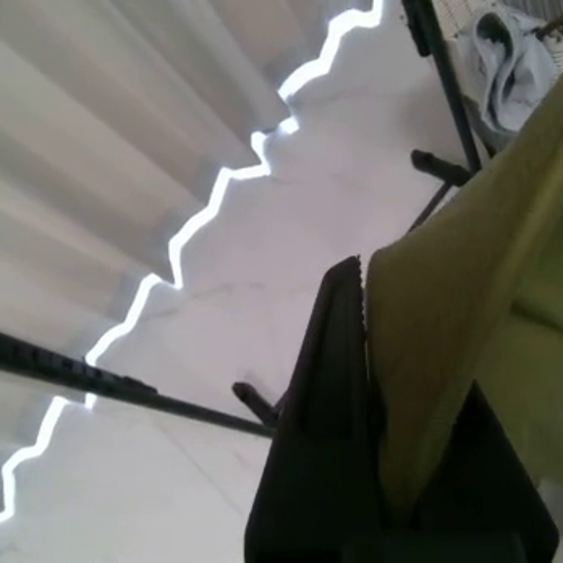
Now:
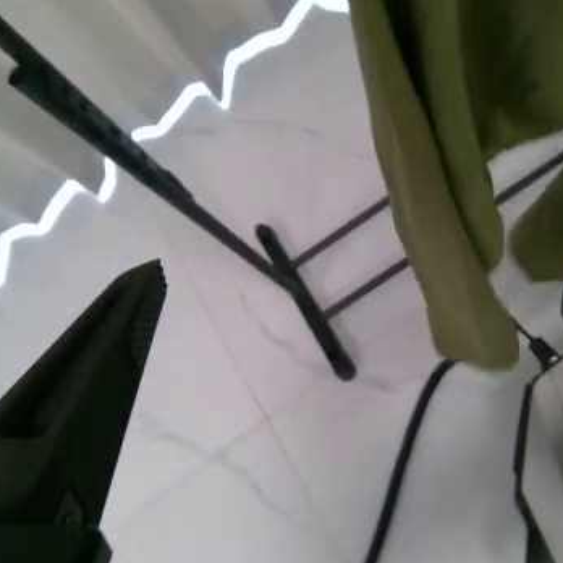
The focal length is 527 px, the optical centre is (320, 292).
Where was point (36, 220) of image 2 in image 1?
[33, 442]
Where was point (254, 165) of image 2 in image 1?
[217, 330]
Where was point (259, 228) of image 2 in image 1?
[236, 388]
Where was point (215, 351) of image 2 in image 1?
[228, 519]
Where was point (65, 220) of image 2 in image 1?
[59, 434]
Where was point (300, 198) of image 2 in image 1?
[265, 347]
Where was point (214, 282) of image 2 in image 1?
[209, 450]
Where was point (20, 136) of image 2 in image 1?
[0, 373]
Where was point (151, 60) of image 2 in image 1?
[103, 269]
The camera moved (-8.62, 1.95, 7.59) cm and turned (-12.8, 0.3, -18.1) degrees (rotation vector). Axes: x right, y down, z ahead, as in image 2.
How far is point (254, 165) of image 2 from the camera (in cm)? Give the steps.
Same point in image 1: (217, 330)
Lens distortion: small
Without the rotation = (217, 330) rotated by (12.8, -0.3, 18.1) degrees = (224, 178)
Parallax in x = 224 - 254 = -30 px
Pixels from centre = 224 - 320 = -96 px
Depth = (focal length × move right - pixels from centre × move ahead) / parallax = (527 × (-8.62) - (-96) × 7.59) / (-30) = (-4542.74 - (-728.64)) / (-30) = -3814.1 / (-30) = 127.1 cm
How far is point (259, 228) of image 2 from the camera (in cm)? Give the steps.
Same point in image 1: (236, 388)
Lens distortion: small
Without the rotation = (236, 388) rotated by (12.8, -0.3, 18.1) degrees = (227, 240)
Parallax in x = 227 - 259 = -32 px
Pixels from centre = 227 - 320 = -93 px
Depth = (focal length × move right - pixels from centre × move ahead) / parallax = (527 × (-8.62) - (-93) × 7.59) / (-32) = (-4542.74 - (-705.87)) / (-32) = -3836.87 / (-32) = 119.9 cm
